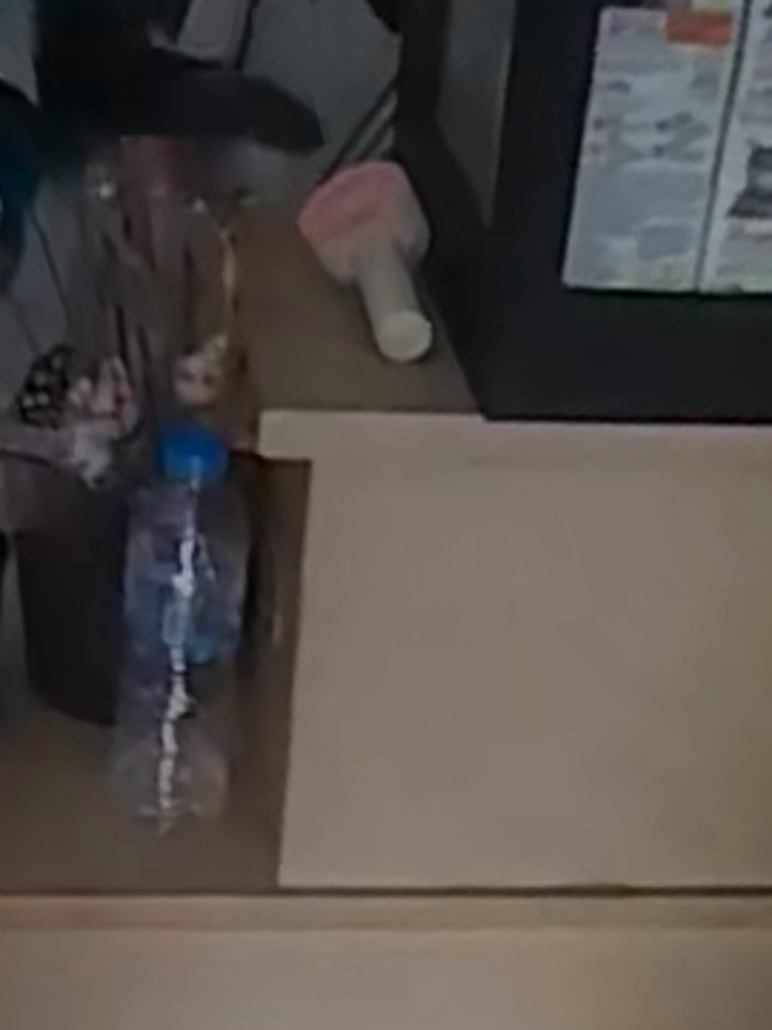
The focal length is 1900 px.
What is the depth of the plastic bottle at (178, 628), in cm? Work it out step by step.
Edge pixels: (193, 422), (168, 831)
Physical size ≈ 21.9 cm
Size in the image = √((193 − 168)² + (831 − 422)²) = 410 px
Distance = focal length × physical size / size in the image = 1900 × 21.9 / 410 = 101.5 cm
